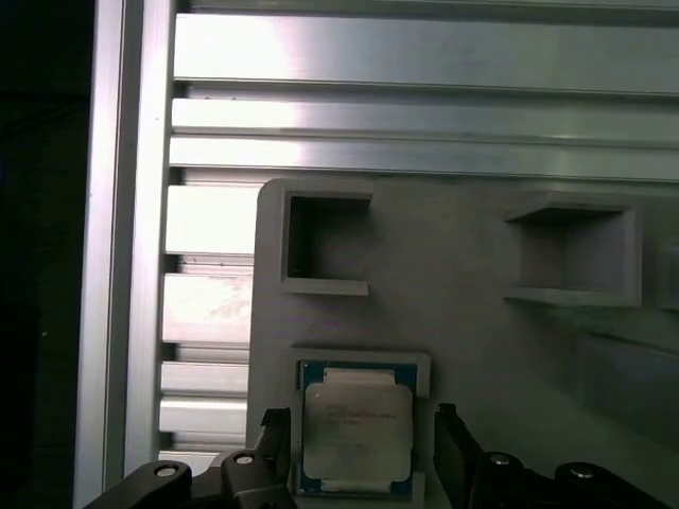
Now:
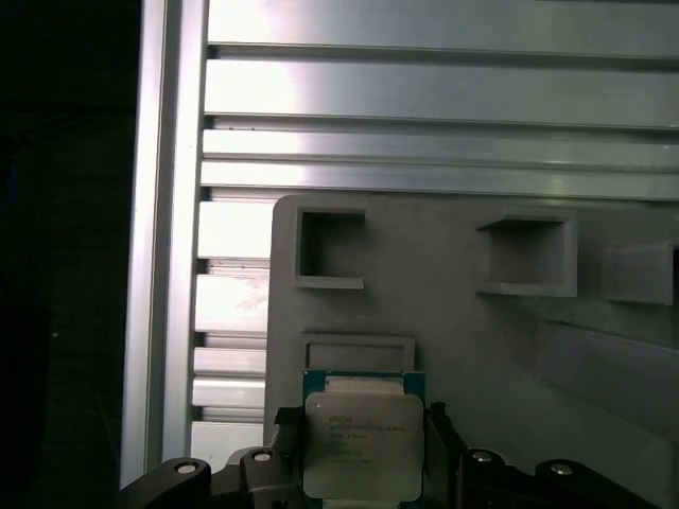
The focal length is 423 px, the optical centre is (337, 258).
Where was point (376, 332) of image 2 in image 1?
[381, 345]
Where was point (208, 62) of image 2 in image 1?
[178, 16]
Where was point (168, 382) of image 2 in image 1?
[130, 403]
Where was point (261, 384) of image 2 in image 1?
[242, 405]
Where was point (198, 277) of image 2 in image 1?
[167, 276]
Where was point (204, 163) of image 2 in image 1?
[173, 139]
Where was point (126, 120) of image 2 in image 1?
hidden
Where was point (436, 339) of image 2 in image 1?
[455, 355]
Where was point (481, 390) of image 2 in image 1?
[508, 416]
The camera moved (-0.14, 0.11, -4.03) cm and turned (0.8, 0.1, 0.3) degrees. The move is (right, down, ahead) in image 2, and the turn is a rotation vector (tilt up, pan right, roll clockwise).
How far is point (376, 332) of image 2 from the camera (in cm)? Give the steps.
Same point in image 1: (381, 345)
Lens distortion: small
Without the rotation = (381, 345) rotated by (-0.8, -0.1, -0.3) degrees = (381, 351)
Parallax in y = 351 - 332 = 19 px
Pixels from centre = 351 - 258 = 93 px
Depth = (focal length × move down - pixels from centre × move ahead) / parallax = (423 × 0.11 - 93 × (-4.03)) / 19 = (46.53 - (-374.79)) / 19 = 421.32 / 19 = 22.2 cm
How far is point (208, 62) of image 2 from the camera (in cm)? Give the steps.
Same point in image 1: (178, 16)
Lens distortion: small
Without the rotation = (178, 16) rotated by (-0.8, -0.1, -0.3) degrees = (177, 24)
Parallax in y = 24 - 62 = -38 px
Pixels from centre = 24 - 258 = -234 px
Depth = (focal length × move down - pixels from centre × move ahead) / parallax = (423 × 0.11 - (-234) × (-4.03)) / (-38) = (46.53 - 943.02) / (-38) = -896.49 / (-38) = 23.6 cm
